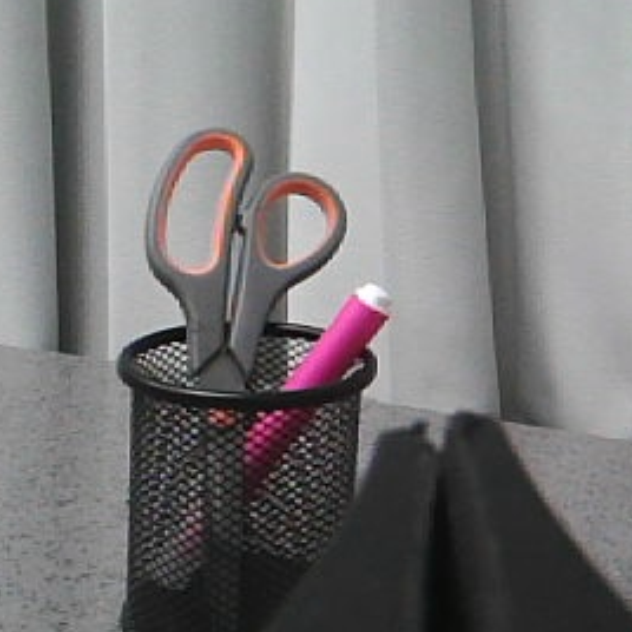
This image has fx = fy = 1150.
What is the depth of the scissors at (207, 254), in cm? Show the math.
True span ≈ 5.9 cm
Opposite edges: (147, 223), (282, 294)
Span in pixels = √((282 - 147)² + (294 - 223)²) = 153 px
Depth = focal length · true span / span in pixels = 1150 · 5.9 / 153 = 44.3 cm
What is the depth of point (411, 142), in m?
0.64
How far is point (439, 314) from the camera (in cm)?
65.1
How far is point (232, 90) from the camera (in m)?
0.69
